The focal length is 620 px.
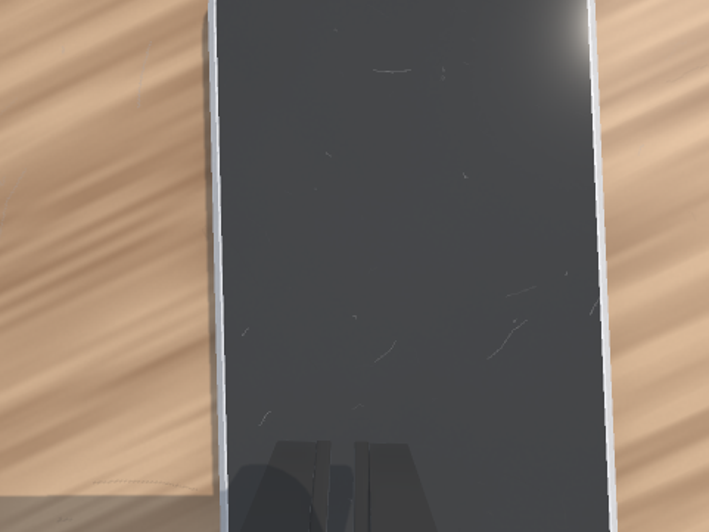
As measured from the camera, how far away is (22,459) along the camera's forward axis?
12.7cm

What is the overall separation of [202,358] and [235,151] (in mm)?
42

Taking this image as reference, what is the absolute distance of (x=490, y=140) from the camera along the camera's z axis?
0.115 metres

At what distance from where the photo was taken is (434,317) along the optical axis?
0.115 m

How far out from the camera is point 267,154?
0.117 meters

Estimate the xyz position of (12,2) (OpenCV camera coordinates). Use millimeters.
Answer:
(-71, -54, 128)

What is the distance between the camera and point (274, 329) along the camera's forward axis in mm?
116

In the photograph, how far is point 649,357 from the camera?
0.397 ft

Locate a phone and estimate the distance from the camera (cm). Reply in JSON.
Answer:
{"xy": [419, 248], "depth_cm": 11.5}

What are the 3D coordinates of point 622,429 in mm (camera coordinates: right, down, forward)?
(52, 32, 121)

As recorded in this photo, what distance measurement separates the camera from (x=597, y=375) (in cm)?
11.3

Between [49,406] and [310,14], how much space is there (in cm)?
9.3

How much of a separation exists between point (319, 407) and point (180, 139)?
0.198ft

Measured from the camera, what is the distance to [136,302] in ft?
0.414
